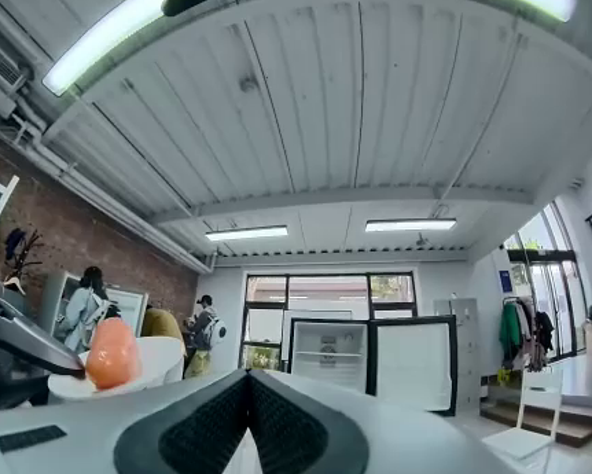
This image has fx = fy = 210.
How far is the point at (122, 254) from me, looking through this camera? A rough figure will do.
about 2.2 m
Ranking the point at (403, 100) and the point at (375, 169) by distance from the camera, which comes out farther?
the point at (375, 169)
Give me the depth of the point at (396, 184). A rough figure will do.
about 2.4 m
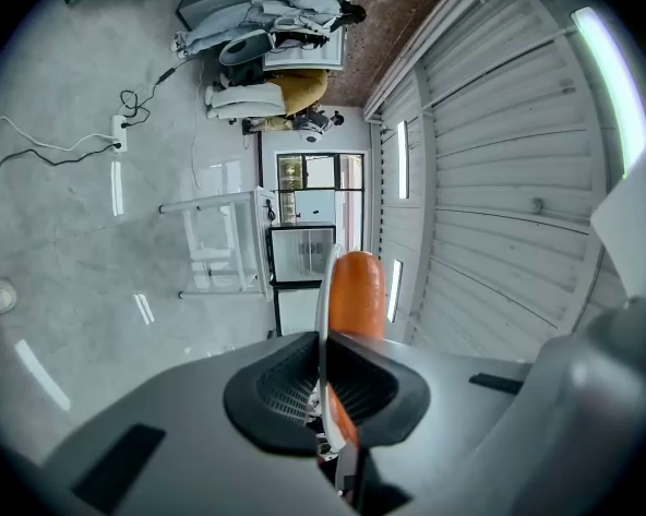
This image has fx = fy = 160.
How far is the point at (183, 184) from me, looking through this camera? A rough figure will do.
about 1.0 m
Ranking the point at (392, 132) and the point at (192, 192) by distance from the camera, which comes out farther?
the point at (392, 132)
Give me the depth of the point at (399, 310). A rough figure will do.
about 2.8 m
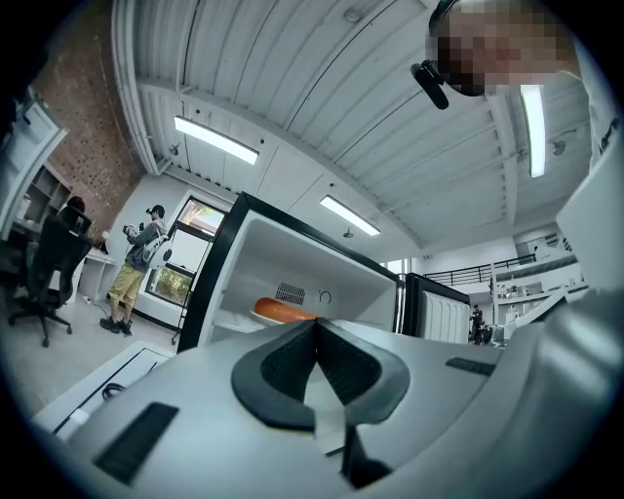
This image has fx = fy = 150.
How far is the point at (411, 287) from me, looking through this camera? A rough figure will do.
about 0.3 m
Ranking the point at (207, 217) and the point at (282, 180) by distance from the camera, which comes out farther?
the point at (207, 217)
Give me the depth of the point at (411, 242). A rough figure will do.
about 2.5 m
